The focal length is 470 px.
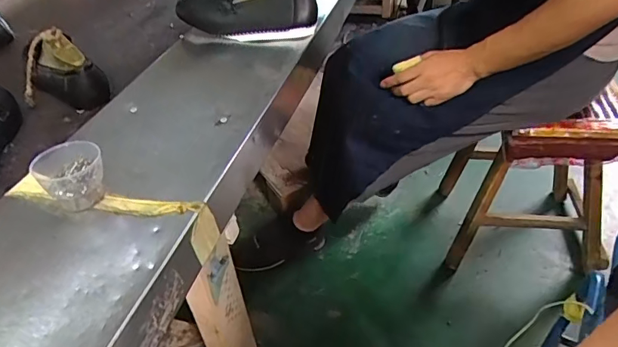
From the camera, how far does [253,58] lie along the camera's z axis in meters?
0.77

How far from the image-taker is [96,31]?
38.57 inches

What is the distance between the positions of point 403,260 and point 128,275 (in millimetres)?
958

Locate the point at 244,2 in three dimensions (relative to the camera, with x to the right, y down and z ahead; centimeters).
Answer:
(-10.2, -27.0, 73.6)

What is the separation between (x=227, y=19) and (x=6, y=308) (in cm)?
52.9

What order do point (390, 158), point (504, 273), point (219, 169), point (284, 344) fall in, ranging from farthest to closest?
point (504, 273)
point (284, 344)
point (390, 158)
point (219, 169)

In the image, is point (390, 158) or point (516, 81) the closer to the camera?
point (516, 81)

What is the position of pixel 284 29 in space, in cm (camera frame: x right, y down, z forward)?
(-4.0, -23.0, 74.6)

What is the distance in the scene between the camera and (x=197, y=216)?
0.45 m

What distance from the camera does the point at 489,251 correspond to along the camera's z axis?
1.26 metres

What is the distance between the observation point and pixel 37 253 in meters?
0.43

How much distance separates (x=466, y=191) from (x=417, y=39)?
0.55 metres

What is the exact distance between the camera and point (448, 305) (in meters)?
1.14

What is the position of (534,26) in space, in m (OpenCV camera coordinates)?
(0.376, -0.245, 0.779)

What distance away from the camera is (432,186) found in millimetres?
1464

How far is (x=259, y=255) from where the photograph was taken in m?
1.28

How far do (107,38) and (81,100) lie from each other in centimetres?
27.7

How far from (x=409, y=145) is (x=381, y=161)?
6.4 centimetres

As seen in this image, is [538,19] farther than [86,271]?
Yes

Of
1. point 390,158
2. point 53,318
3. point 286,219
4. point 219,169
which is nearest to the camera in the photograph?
point 53,318

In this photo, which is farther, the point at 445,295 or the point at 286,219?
the point at 286,219

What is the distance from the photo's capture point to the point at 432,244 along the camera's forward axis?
128.5cm

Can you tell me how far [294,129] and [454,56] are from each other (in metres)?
0.80
